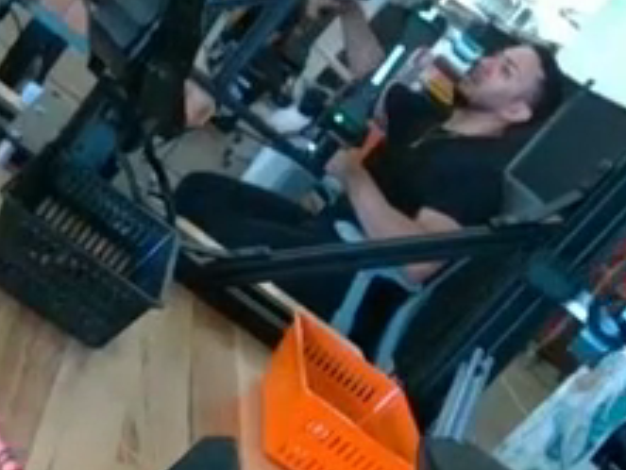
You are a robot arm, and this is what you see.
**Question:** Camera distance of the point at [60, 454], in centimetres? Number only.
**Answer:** 43.4

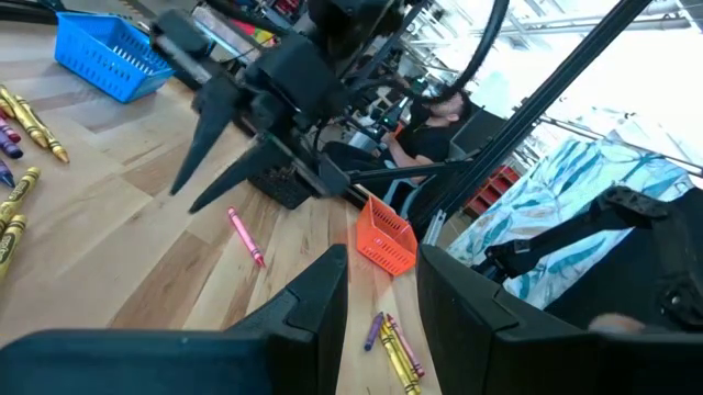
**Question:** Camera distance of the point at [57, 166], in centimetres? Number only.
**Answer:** 31.4

